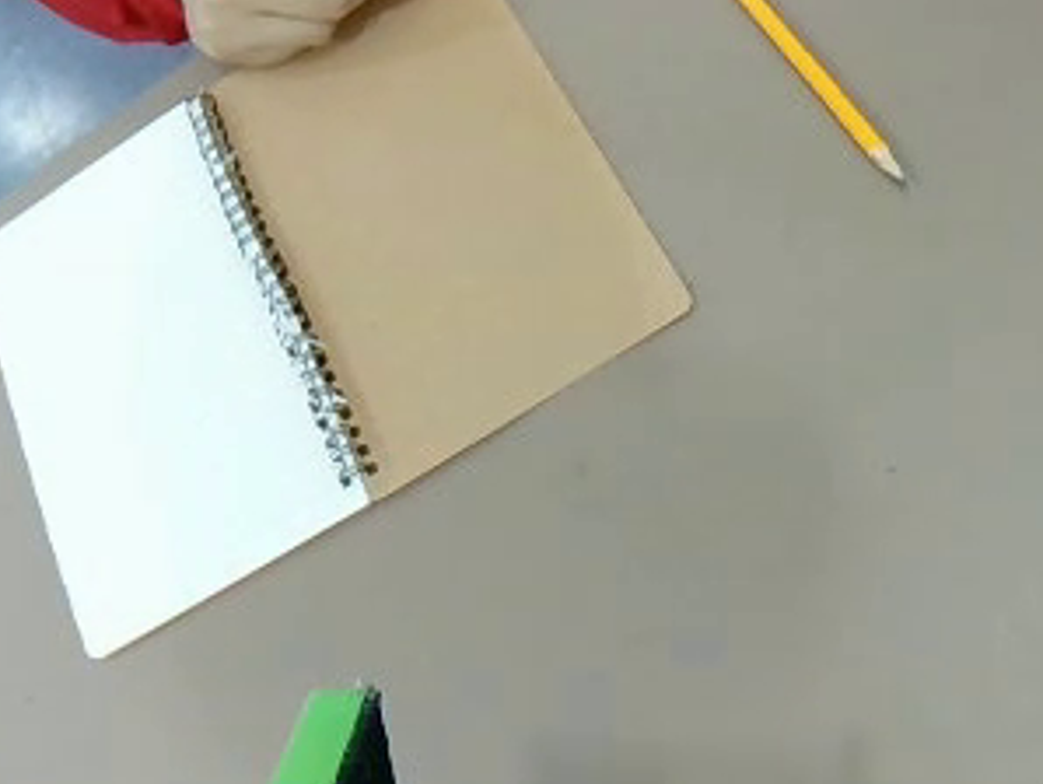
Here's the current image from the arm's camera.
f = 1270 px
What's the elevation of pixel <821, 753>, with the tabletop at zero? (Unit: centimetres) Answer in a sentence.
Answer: Relative to the tabletop, the height of pixel <821, 753> is 0.0 centimeters.
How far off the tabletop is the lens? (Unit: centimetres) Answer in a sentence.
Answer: The lens's height over the tabletop is 43.0 centimeters.
